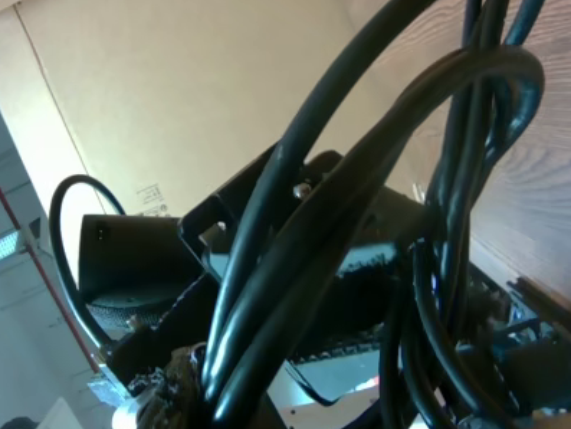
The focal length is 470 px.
- distance camera to the spot at 39,13: 98.2cm
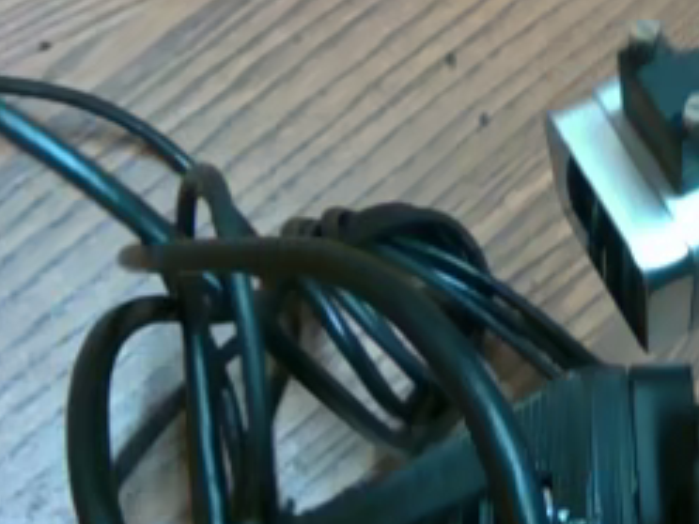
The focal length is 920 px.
- distance camera to the spot at 297,522: 14.1cm
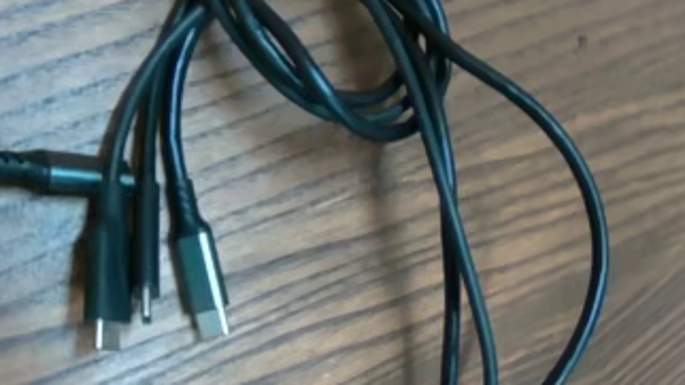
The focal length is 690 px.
- distance camera to the spot at 109,166: 17.6cm
